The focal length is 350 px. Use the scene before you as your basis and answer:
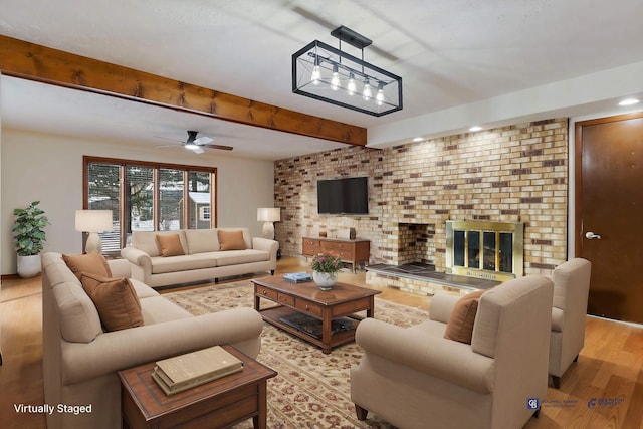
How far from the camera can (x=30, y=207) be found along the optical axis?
5.68 m

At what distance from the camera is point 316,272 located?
339cm

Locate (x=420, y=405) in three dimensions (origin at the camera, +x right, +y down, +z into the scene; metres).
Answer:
(0.48, 0.92, 1.66)

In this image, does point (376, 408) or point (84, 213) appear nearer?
point (376, 408)

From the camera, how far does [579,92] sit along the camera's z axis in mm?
3518

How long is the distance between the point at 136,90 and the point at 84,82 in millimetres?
409

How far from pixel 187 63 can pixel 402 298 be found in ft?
12.2

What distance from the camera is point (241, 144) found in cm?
672

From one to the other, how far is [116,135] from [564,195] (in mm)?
6657

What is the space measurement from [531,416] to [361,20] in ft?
9.00

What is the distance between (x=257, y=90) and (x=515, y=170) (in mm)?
3299

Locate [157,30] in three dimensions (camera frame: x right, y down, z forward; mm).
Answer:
(-1225, -1371, 2578)

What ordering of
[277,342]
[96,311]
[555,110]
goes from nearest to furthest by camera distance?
[96,311], [277,342], [555,110]

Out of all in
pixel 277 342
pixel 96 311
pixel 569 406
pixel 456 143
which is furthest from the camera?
pixel 456 143

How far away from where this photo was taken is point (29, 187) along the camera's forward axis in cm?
582

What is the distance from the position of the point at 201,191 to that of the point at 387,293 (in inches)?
198

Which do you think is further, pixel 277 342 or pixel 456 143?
pixel 456 143

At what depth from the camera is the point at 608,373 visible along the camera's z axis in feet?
8.49

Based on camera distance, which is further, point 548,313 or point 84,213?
point 84,213

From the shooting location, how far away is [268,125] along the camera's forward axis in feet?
14.5

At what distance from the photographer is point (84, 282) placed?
200 cm

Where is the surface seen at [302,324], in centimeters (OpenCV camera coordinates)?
(-18, 106, 334)

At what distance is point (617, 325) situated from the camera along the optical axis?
3.62m
